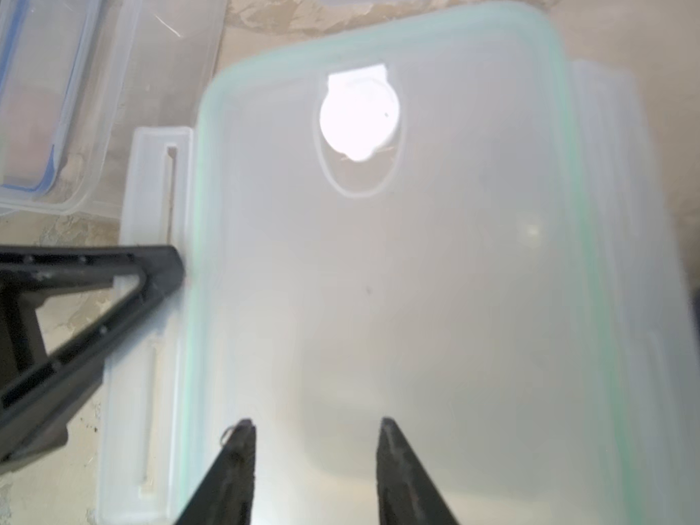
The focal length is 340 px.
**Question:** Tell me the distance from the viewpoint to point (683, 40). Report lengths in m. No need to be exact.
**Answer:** 0.19 m.

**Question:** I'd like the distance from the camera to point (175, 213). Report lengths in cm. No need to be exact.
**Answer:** 14 cm.

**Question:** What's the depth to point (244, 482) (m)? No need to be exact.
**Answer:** 0.08 m.

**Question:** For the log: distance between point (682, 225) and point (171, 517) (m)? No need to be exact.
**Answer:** 0.27 m.

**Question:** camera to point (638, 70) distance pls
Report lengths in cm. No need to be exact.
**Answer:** 19 cm.

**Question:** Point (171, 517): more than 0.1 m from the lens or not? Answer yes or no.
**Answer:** Yes.

